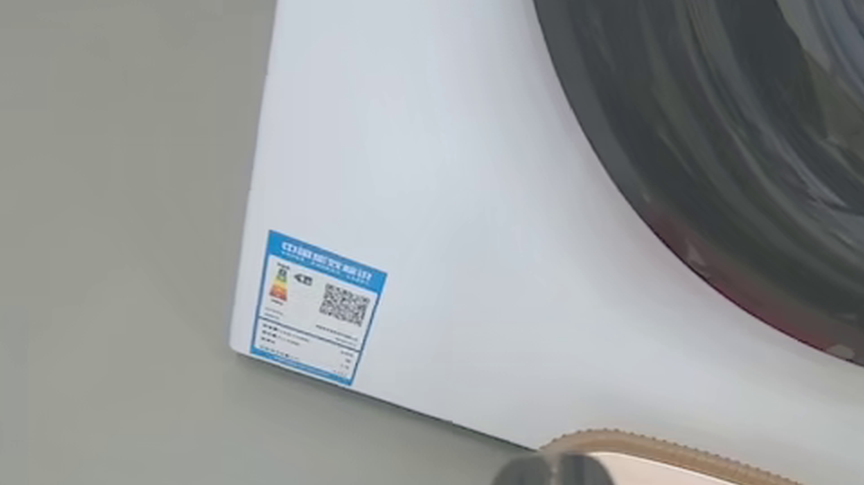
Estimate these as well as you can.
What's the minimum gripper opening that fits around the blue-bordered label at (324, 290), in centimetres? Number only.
7.6
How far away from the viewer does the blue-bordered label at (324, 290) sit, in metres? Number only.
0.573
